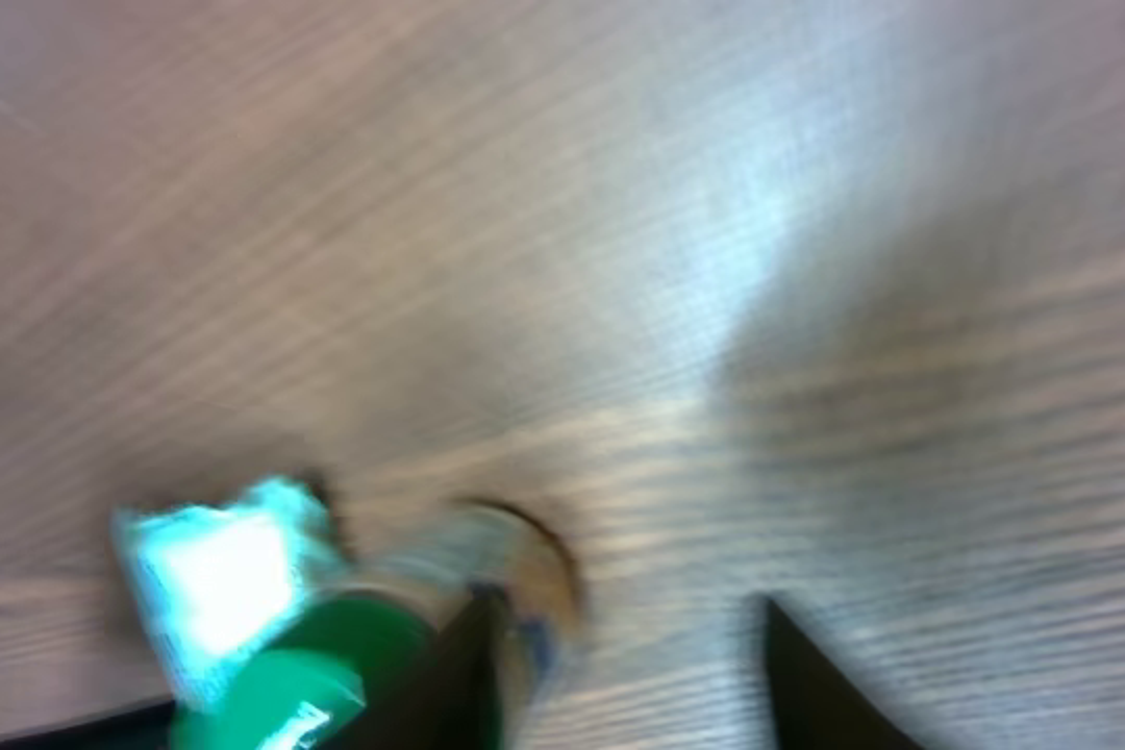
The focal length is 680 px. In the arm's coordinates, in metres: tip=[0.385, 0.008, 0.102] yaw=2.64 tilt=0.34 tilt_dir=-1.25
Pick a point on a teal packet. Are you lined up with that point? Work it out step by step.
Teal packet: pixel (228, 565)
Where the gripper would land: (724, 427)
Error right in the image ≈ -0.157 m
Error up in the image ≈ -0.053 m
Image right, in the arm's axes = (cos(yaw), sin(yaw)) = (cos(2.64), sin(2.64)) = (-0.877, 0.481)
Image up, in the arm's axes = (-sin(yaw), cos(yaw)) = (-0.481, -0.877)
Move = error right * image right + error up * image up = -0.157 * (-0.877, 0.481) + (-0.053) * (-0.481, -0.877) = (0.163, -0.029) m
Goal = tip + move = (0.385, 0.008) + (0.163, -0.029) = (0.548, -0.021) m
Length of the move = sqrt(0.163^2 + (-0.029)^2) = 0.166 m
Lined up (within 0.02 m)? 0.166 >= 0.02, so no
